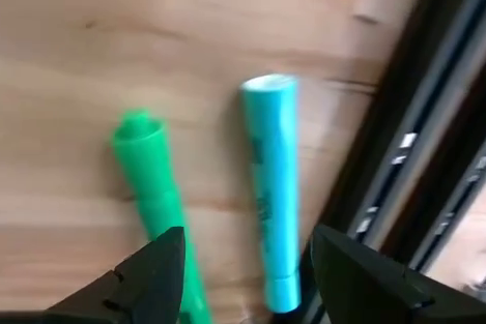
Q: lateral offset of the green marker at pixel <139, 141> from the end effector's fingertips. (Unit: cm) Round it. 4 cm left.
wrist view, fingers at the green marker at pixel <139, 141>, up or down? Up.
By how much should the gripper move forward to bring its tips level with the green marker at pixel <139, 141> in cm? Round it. 1 cm.
